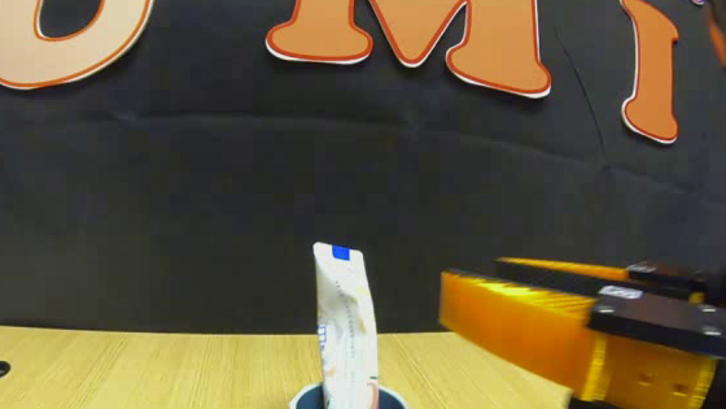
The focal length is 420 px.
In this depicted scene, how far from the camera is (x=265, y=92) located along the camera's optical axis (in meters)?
0.486

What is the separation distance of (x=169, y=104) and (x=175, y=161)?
84 mm

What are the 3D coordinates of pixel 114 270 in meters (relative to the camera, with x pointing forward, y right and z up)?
(0.485, -0.336, -0.089)

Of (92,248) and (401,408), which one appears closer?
(401,408)

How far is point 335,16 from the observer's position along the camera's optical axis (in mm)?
481

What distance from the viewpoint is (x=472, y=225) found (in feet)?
1.959

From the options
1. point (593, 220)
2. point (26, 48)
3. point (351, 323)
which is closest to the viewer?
point (351, 323)

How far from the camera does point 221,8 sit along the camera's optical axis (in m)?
0.447

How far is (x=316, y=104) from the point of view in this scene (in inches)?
19.88

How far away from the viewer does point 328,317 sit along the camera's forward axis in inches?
9.63

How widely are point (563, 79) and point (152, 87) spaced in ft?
1.919

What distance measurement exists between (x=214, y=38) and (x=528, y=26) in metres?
0.434

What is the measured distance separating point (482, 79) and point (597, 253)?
35.9 centimetres

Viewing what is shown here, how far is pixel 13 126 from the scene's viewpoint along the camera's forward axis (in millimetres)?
404

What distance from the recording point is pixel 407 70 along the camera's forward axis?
521mm

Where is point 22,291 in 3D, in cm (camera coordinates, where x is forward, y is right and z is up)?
(45.0, -50.0, -11.7)

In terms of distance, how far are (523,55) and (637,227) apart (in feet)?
1.132

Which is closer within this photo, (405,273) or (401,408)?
(401,408)

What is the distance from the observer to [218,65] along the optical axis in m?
0.464

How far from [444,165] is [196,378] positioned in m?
0.448

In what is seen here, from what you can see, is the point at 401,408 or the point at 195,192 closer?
the point at 401,408

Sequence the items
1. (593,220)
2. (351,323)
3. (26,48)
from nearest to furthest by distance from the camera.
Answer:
(351,323) → (26,48) → (593,220)

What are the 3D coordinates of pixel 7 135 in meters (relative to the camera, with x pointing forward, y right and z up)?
(0.404, -0.460, 0.143)
